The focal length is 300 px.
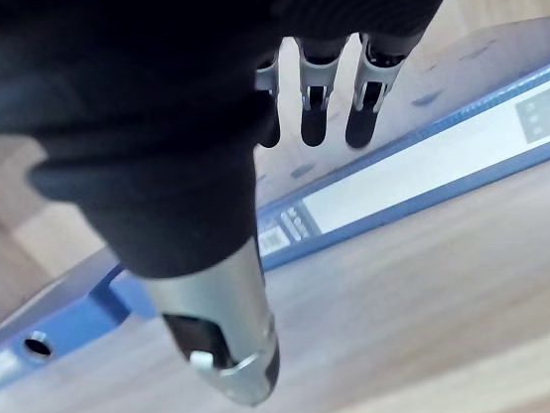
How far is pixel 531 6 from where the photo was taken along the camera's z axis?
1.081ft

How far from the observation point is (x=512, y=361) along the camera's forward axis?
7.3 cm

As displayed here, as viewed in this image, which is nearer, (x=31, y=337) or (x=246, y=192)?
(x=246, y=192)

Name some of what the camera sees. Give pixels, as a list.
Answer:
- blue folder [418,170]

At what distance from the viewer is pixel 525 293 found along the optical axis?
0.286ft

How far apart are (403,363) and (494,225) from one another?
84 millimetres

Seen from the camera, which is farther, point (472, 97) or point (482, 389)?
point (472, 97)

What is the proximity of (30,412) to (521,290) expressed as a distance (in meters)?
0.296

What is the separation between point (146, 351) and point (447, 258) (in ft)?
0.618

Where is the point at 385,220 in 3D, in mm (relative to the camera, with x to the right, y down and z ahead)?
(62, 8, 170)

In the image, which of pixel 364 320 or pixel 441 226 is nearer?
pixel 364 320

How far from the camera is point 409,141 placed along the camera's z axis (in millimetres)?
154

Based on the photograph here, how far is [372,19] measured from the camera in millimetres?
63

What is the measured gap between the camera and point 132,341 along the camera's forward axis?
222 mm

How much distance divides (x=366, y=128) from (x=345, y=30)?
0.290ft

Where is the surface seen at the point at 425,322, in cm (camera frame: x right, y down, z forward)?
(5.2, 4.0, 10.3)

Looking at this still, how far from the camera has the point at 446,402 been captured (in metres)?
0.078

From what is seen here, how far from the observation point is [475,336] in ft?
0.285
